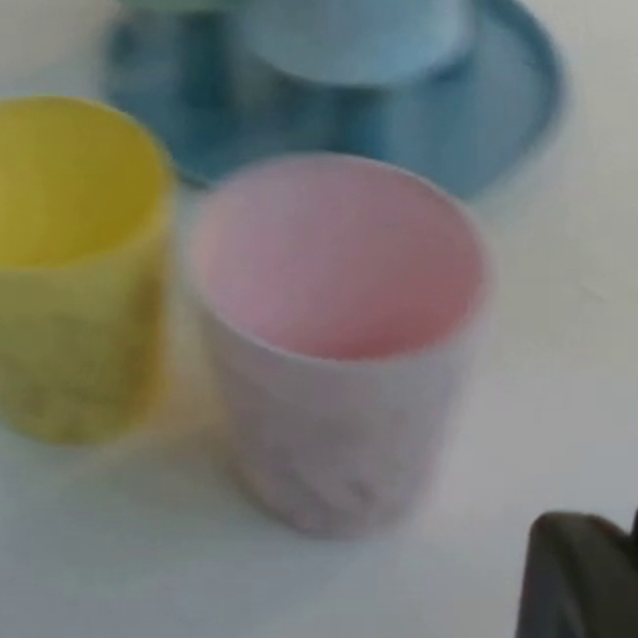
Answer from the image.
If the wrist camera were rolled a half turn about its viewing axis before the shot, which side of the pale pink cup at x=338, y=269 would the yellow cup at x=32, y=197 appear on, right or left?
right

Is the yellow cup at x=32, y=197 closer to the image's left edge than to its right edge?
yes

